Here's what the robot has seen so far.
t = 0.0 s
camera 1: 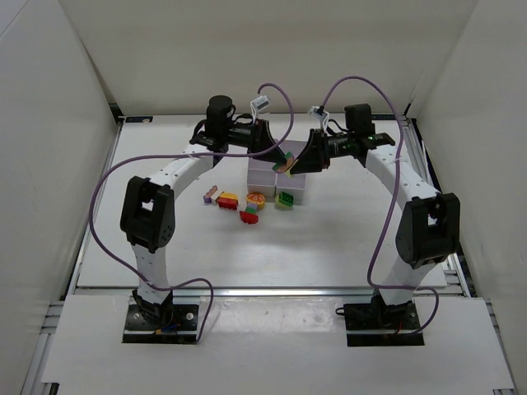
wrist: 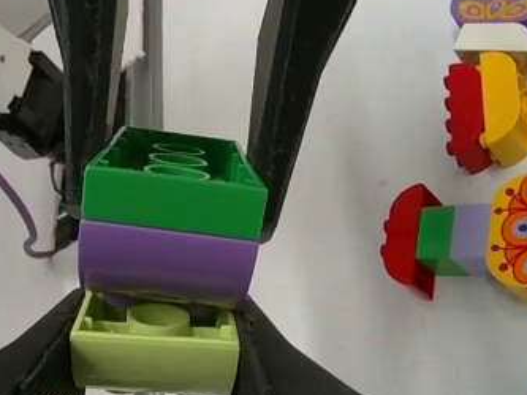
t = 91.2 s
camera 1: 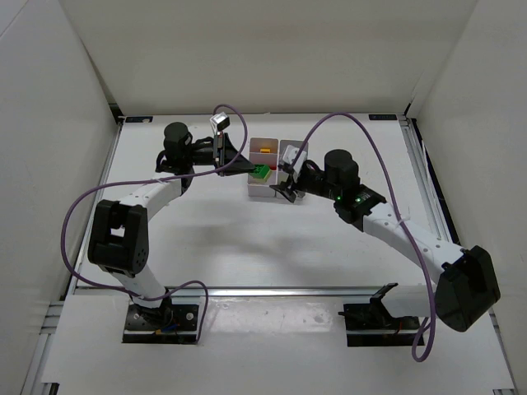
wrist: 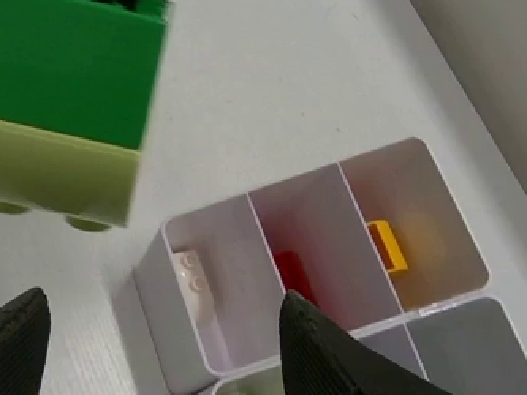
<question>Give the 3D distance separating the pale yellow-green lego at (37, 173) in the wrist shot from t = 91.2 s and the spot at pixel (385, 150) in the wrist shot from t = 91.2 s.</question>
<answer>Around 29.5 centimetres</answer>
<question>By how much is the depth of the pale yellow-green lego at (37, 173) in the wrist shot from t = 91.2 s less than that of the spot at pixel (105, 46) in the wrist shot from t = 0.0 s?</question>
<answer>2.1 centimetres</answer>
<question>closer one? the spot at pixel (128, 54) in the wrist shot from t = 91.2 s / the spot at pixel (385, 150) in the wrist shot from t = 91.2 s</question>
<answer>The spot at pixel (128, 54) in the wrist shot from t = 91.2 s</answer>
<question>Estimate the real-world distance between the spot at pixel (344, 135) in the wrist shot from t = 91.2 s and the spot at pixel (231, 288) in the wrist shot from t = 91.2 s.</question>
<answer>Around 21.1 centimetres</answer>
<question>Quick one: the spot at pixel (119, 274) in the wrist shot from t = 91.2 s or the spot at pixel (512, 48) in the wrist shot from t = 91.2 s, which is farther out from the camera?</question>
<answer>The spot at pixel (512, 48) in the wrist shot from t = 91.2 s</answer>
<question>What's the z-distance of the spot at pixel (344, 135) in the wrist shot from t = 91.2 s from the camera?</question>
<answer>Around 54.0 centimetres</answer>
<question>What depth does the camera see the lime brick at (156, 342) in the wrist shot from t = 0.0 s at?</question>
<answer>Around 11.1 centimetres</answer>
